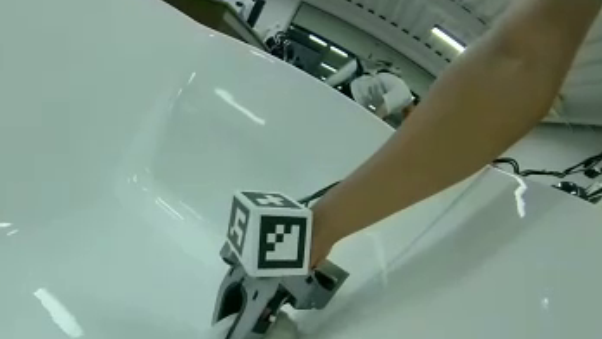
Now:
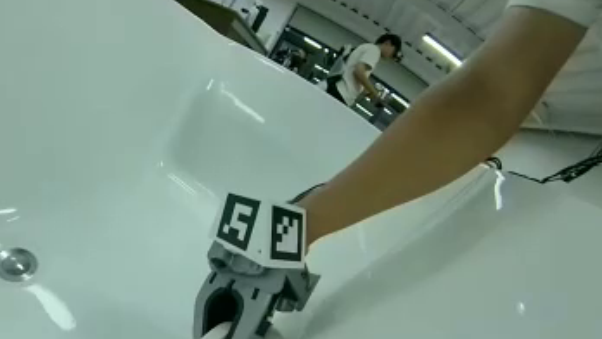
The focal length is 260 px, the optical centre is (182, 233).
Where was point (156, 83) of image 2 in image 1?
[119, 87]
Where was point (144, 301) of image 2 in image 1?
out of view
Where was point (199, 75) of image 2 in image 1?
[176, 74]
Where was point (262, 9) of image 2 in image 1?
[258, 1]
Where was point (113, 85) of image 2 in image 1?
[59, 93]
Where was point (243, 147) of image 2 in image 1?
[228, 156]
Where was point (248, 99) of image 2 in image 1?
[233, 98]
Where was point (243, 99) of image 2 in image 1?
[227, 99]
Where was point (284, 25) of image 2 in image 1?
[288, 23]
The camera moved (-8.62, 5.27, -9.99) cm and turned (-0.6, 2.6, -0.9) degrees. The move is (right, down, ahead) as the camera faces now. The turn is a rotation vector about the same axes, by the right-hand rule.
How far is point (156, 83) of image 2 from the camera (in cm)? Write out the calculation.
Match in image 1: (119, 87)
Lens distortion: too large to triangulate
Estimated depth ≈ 58.6 cm
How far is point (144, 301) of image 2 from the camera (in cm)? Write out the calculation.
Match in image 1: out of view, so can't triangulate
Estimated depth ≈ 43.0 cm
